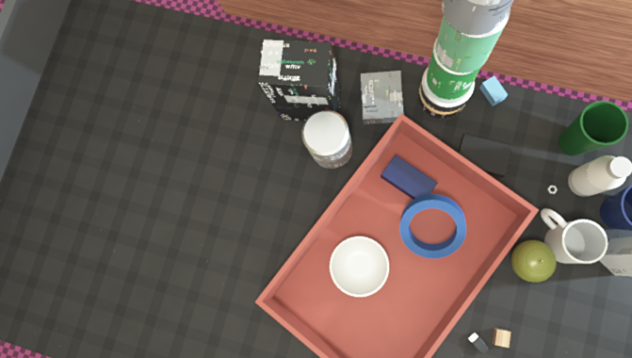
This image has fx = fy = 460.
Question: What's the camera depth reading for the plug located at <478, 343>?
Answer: Depth: 28.2 inches.

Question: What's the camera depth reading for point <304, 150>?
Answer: Depth: 32.5 inches.

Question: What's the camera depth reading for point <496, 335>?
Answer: Depth: 27.9 inches.

